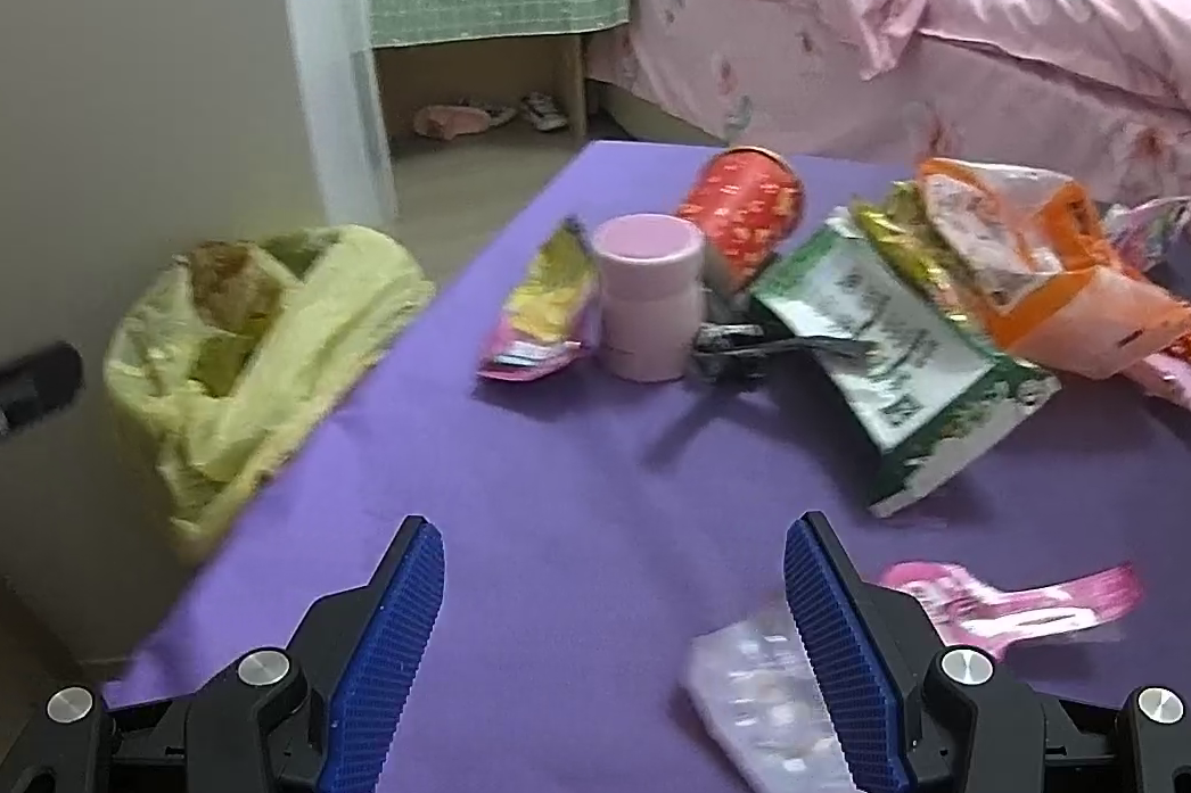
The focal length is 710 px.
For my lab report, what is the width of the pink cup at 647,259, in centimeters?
Something like 4.8 centimeters.
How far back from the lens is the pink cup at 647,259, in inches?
Maybe 12.1 inches.
